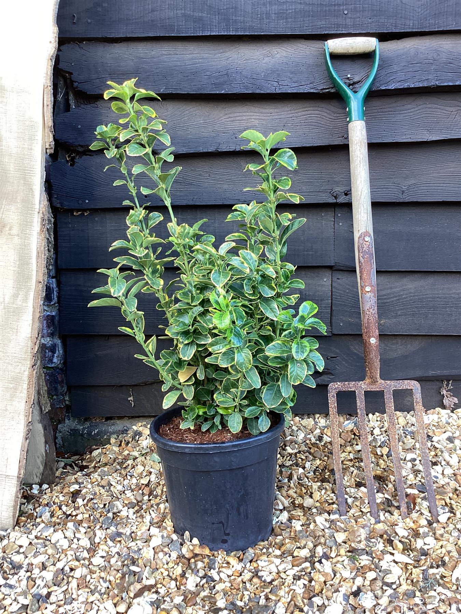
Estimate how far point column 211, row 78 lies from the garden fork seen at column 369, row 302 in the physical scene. Close to 63 centimetres.
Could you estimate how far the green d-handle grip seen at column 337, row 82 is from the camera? Close to 129 centimetres.
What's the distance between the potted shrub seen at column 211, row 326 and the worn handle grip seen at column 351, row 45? They're about 72 centimetres apart.
